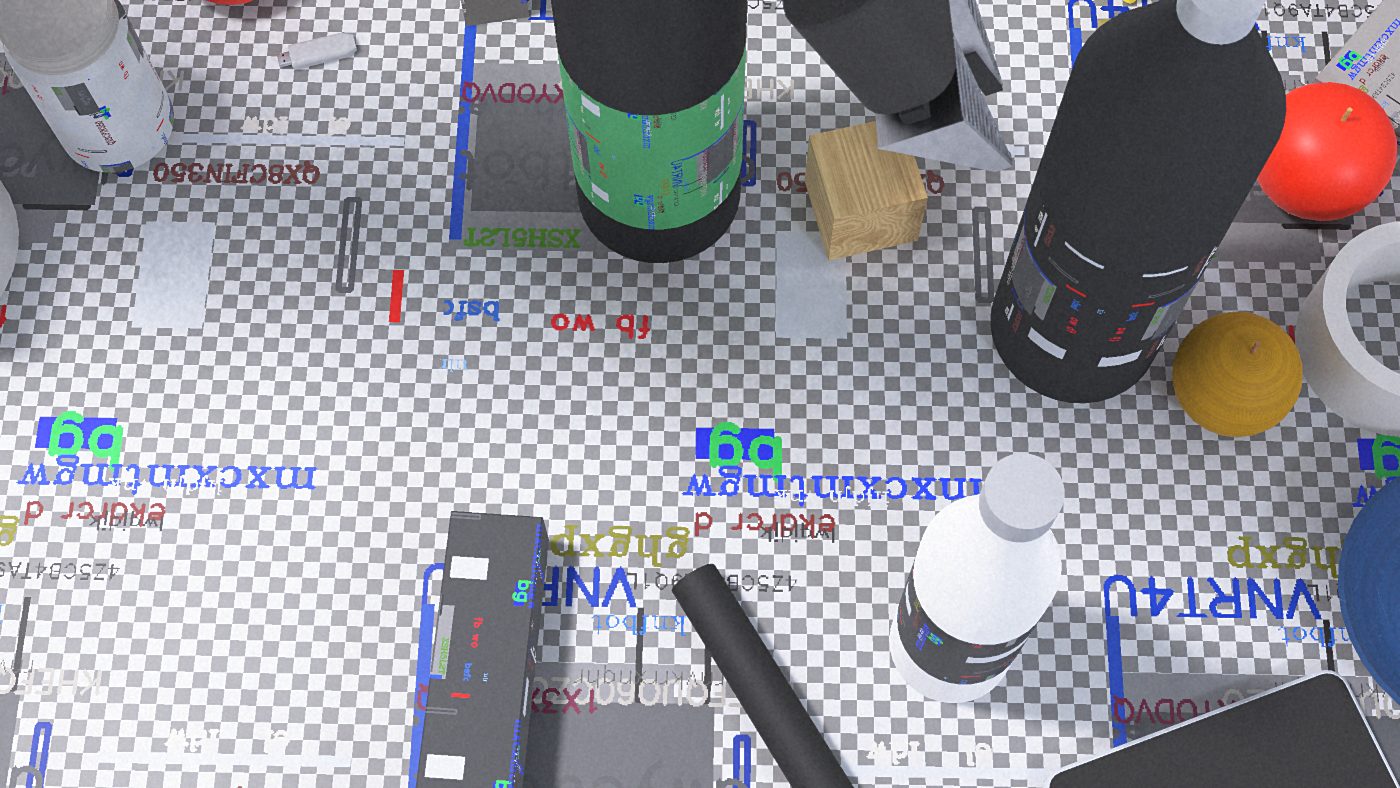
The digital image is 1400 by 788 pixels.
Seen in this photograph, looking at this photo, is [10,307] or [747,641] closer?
[747,641]

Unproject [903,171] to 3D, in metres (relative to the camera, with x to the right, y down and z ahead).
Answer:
(0.104, -0.113, 0.967)

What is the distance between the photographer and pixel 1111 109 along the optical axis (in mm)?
752

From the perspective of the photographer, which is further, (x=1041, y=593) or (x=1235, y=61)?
(x=1041, y=593)

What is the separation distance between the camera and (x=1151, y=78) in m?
0.73

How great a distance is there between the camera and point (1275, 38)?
1.05m

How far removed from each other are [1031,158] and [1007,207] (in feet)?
0.11

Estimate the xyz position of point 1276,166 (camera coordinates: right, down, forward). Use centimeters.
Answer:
(29.5, -11.6, 97.1)

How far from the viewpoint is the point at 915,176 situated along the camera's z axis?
966 millimetres

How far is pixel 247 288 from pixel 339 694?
8.87 inches

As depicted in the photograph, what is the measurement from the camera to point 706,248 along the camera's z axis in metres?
1.00

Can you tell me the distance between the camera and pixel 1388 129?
965 mm

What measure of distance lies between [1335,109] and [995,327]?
0.20 m

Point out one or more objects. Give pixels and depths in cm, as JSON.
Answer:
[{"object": "cube", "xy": [862, 192], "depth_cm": 96.3}]

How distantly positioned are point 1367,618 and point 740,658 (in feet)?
1.00

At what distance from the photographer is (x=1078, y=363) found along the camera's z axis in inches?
36.48

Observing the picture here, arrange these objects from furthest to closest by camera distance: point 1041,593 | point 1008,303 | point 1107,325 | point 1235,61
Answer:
point 1008,303 > point 1107,325 > point 1041,593 > point 1235,61

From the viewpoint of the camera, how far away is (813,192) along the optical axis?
100.1cm
